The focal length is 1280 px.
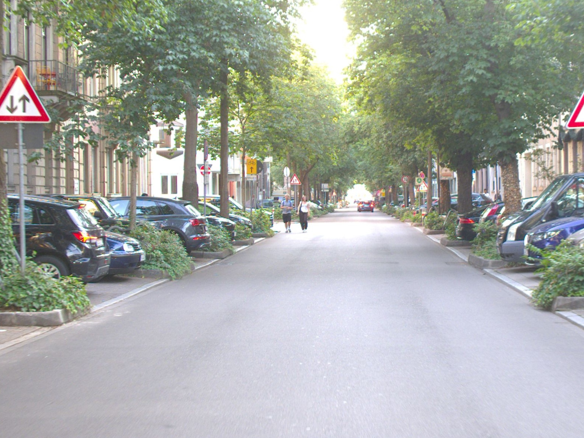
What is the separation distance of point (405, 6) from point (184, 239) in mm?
9482

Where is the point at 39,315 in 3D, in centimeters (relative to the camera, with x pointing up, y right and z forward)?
(-121, -319, 1614)

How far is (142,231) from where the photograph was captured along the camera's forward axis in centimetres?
2631

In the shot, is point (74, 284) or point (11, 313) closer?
point (11, 313)

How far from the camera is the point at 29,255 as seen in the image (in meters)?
18.0

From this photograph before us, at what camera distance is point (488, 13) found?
30988 mm

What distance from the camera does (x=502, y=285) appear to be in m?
23.9

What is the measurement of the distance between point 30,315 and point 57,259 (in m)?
4.11

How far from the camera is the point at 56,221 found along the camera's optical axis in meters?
20.3

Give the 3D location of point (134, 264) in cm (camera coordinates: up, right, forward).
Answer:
(-84, -294, 2376)

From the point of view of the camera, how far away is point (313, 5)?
1518 inches

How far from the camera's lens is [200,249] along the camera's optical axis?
32724 millimetres

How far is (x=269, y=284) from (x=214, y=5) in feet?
19.7

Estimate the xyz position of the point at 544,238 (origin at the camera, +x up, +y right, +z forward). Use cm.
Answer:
(-36, 463, 2329)

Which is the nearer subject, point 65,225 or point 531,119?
point 65,225

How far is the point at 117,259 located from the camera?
20739 millimetres

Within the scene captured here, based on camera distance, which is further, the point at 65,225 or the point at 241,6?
the point at 241,6

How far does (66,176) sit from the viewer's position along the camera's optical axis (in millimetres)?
43443

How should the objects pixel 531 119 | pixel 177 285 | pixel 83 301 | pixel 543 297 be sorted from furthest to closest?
pixel 531 119 > pixel 177 285 > pixel 543 297 > pixel 83 301

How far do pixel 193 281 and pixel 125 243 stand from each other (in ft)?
7.38

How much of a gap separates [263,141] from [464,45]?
23.7 meters

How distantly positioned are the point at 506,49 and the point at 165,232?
29.6 feet

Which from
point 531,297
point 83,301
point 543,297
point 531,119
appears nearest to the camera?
point 83,301
